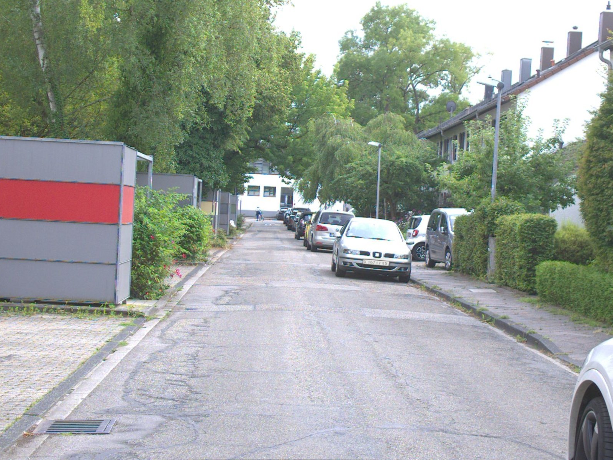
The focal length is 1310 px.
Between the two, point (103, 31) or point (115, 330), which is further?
point (103, 31)

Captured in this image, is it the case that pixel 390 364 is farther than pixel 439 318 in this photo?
No

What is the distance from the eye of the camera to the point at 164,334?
15.6m

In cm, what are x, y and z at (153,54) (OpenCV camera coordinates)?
(-377, -430, 3229)

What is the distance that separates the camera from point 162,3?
3181 centimetres

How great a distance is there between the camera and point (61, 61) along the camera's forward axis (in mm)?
33567

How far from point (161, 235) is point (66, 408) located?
38.0 ft

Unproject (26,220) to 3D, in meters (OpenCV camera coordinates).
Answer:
(-3.86, -0.12, 18.03)

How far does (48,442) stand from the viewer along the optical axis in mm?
8526

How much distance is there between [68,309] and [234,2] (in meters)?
16.8

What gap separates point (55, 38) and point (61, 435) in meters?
26.1

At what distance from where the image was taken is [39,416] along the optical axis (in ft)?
30.7

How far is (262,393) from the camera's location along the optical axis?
10.7m

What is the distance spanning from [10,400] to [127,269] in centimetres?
809

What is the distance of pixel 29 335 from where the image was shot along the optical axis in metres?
14.7

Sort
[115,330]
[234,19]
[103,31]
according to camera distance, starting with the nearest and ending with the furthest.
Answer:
[115,330] < [103,31] < [234,19]

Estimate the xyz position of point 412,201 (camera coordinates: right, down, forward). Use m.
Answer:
(5.64, -1.53, 70.08)

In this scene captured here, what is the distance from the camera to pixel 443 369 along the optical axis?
13.1 metres

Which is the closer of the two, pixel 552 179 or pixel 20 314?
pixel 20 314

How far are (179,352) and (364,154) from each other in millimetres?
51878

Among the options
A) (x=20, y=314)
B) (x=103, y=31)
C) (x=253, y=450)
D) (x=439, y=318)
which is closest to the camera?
(x=253, y=450)

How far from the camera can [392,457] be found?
8.09 metres

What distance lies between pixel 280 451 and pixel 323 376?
12.7 ft
